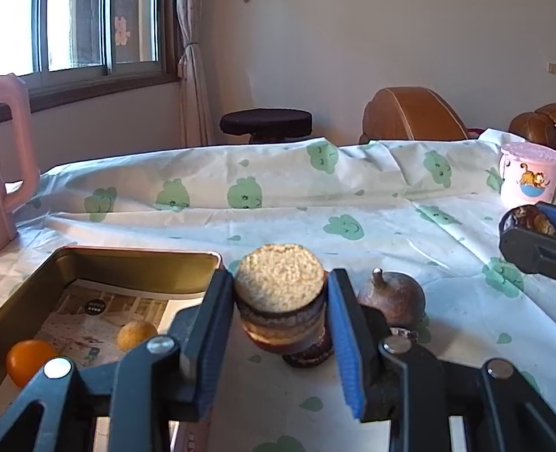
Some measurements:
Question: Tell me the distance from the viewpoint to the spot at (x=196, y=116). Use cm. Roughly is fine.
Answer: 227 centimetres from the camera.

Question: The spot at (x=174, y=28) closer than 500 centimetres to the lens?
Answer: Yep

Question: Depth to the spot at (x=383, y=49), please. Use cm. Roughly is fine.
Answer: Somewhere near 219 centimetres.

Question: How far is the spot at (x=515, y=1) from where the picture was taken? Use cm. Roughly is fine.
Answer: Around 178 centimetres.

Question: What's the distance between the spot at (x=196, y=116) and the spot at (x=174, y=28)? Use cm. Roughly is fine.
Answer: About 66 centimetres apart.

